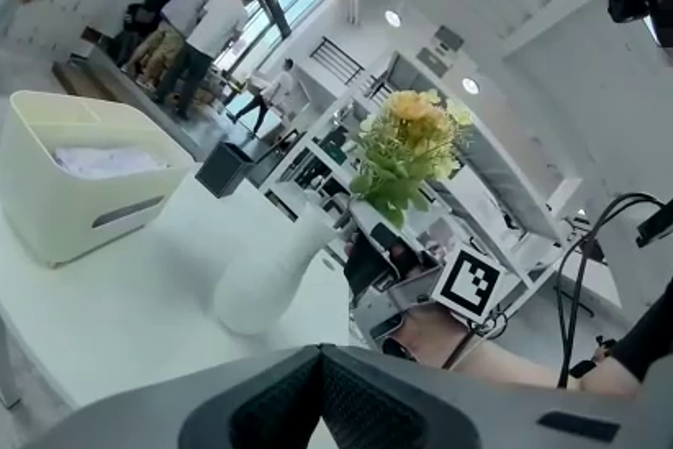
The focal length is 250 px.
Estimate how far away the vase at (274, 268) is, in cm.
31.0
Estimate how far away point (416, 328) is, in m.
0.249
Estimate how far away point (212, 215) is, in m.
0.520
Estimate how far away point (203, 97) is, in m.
3.030
